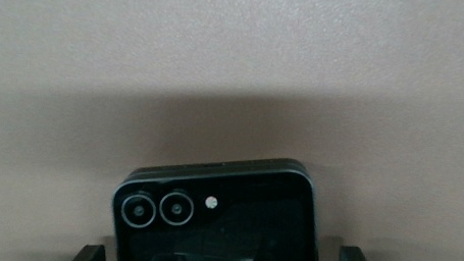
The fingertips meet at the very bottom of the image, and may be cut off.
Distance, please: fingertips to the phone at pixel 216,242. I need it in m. Approx. 0.040 metres
